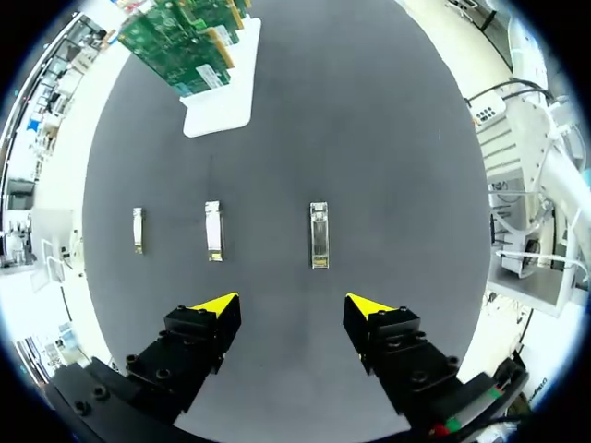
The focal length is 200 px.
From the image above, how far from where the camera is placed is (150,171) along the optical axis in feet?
0.61

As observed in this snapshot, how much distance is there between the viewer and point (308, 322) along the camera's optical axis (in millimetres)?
171

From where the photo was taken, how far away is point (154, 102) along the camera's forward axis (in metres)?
0.19

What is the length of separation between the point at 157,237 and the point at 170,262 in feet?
0.11

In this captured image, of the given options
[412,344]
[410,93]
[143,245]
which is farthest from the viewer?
[143,245]

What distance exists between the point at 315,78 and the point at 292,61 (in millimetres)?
44

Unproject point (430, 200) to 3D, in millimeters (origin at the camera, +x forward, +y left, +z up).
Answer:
(163, -135, 24)

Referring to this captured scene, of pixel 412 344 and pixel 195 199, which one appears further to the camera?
pixel 195 199

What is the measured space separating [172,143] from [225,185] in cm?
10.1

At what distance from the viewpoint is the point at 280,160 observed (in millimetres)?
175

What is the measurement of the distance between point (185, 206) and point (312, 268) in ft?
0.48

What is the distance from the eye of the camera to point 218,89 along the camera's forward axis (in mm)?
147

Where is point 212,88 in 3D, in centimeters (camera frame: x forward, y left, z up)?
(14.3, 8.4, 13.5)

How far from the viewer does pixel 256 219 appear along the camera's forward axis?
176 millimetres

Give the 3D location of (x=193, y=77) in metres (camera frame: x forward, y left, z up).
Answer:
(0.119, 0.095, 0.134)

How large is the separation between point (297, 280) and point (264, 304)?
0.135ft

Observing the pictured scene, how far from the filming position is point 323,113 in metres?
0.17

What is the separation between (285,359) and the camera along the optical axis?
0.565ft

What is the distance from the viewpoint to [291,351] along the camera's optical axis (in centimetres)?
17.2

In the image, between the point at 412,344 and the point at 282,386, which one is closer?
the point at 412,344

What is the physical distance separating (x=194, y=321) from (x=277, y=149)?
6.28 inches

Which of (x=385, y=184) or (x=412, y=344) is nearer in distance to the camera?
(x=412, y=344)

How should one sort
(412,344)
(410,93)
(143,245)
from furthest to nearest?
(143,245)
(410,93)
(412,344)
